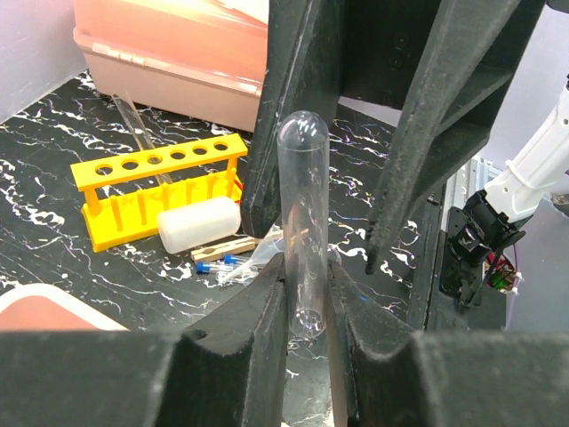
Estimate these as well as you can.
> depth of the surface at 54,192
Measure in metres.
Depth: 0.577 m.
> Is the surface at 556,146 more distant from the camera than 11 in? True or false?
true
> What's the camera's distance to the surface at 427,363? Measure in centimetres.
Close to 3.1 cm.
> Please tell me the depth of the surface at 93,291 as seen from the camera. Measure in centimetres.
That's 49.8 cm.
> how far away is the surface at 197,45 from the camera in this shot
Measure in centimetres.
61.0 cm.
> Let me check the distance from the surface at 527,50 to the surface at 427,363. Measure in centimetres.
approx 83.1 cm
